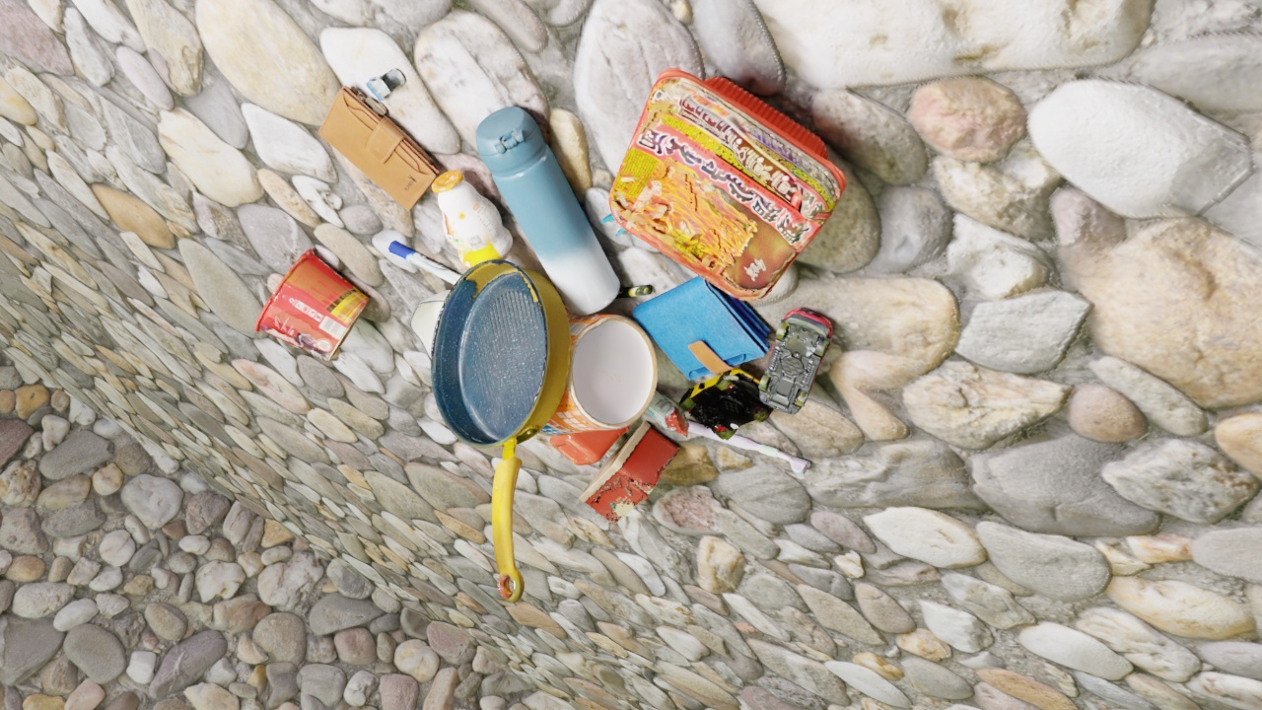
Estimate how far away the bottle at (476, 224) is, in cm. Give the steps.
Edges: (444, 171), (492, 260)
Physical size across the line of sight ≈ 10.8 cm
Apparent size = √((492 − 444)² + (260 − 171)²) = 101 px
Focal length ≈ 900 px
Depth = focal length × physical size / apparent size = 900 × 10.8 / 101 = 96.2 cm
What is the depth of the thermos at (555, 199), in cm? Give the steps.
Edges: (494, 111), (598, 311)
Physical size across the line of sight ≈ 22.3 cm
Apparent size = √((598 − 494)² + (311 − 111)²) = 225 px
Depth = focal length × physical size / apparent size = 900 × 22.3 / 225 = 89.2 cm
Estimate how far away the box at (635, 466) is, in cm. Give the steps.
Edges: (664, 434), (600, 515)
Physical size across the line of sight ≈ 13.8 cm
Apparent size = √((664 − 600)² + (515 − 434)²) = 103 px
Depth = focal length × physical size / apparent size = 900 × 13.8 / 103 = 120.6 cm
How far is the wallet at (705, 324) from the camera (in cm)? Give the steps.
Edges: (633, 311), (769, 348)
Physical size across the line of sight ≈ 14.7 cm
Apparent size = √((769 − 633)² + (348 − 311)²) = 141 px
Depth = focal length × physical size / apparent size = 900 × 14.7 / 141 = 93.8 cm
